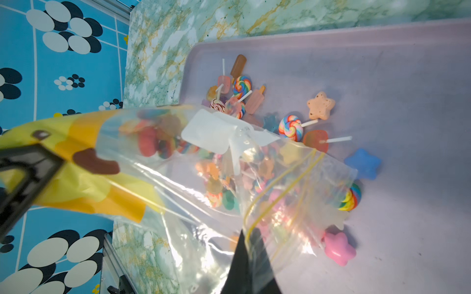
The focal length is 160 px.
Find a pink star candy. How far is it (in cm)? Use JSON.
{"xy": [341, 251], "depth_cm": 13.5}
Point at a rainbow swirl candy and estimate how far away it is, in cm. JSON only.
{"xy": [290, 130], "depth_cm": 16.6}
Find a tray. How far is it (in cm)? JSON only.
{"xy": [395, 74], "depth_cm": 12.6}
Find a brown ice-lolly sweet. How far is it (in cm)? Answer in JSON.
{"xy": [236, 72], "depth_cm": 22.2}
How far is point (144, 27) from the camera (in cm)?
44.4
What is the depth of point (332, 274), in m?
0.14
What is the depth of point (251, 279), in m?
0.06
